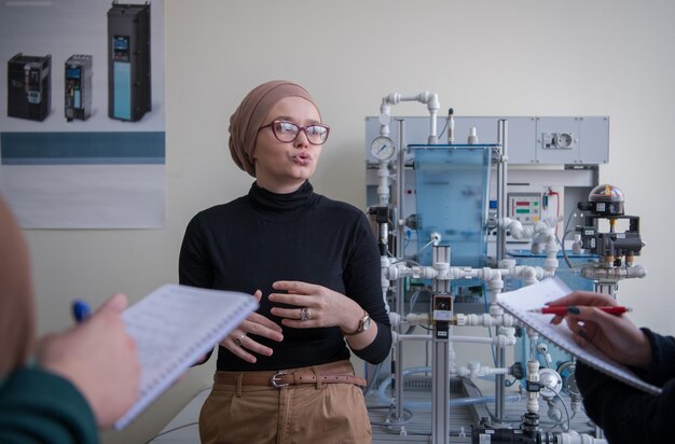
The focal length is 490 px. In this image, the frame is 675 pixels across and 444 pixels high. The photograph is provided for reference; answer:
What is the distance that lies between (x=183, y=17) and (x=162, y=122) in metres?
0.56

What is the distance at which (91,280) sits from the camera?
2664mm

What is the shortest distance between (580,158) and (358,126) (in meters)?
1.08

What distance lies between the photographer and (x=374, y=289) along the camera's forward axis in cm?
112

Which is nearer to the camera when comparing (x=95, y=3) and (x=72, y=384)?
(x=72, y=384)

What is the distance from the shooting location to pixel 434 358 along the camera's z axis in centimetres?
163

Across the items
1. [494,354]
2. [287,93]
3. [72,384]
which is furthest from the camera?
[494,354]

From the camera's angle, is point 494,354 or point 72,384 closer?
point 72,384

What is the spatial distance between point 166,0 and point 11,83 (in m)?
0.97

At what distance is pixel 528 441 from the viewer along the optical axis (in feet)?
5.60

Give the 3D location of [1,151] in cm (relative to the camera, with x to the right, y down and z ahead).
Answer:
(-183, -38, 267)

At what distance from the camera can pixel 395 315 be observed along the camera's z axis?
6.40 ft

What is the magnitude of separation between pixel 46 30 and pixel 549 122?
262 centimetres

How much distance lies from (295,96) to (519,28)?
1.84m

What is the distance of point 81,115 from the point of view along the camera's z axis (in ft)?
8.62

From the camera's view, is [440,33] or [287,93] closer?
[287,93]

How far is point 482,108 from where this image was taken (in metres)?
2.51

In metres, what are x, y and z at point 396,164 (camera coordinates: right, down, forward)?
(0.26, -0.26, 2.20)

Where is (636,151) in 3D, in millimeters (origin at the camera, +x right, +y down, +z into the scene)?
(1525, -360, 2500)

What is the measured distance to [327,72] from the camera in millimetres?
2543

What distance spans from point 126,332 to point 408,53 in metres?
2.31

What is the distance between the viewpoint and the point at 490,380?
257 centimetres

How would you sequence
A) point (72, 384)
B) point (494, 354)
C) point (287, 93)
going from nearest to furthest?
point (72, 384) < point (287, 93) < point (494, 354)
